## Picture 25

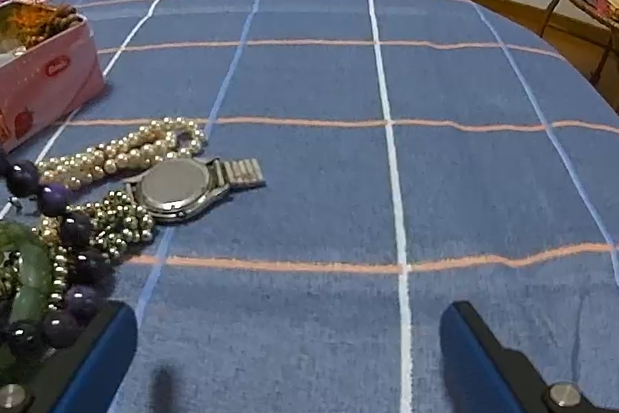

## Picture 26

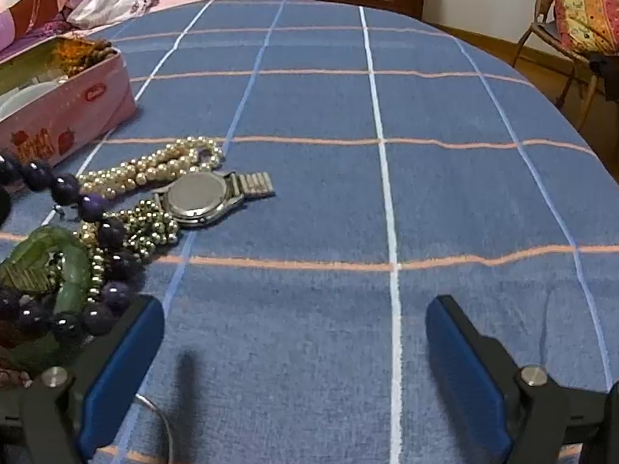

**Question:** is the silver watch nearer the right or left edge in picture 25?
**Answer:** Left.

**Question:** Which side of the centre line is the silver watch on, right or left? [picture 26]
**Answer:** Left.

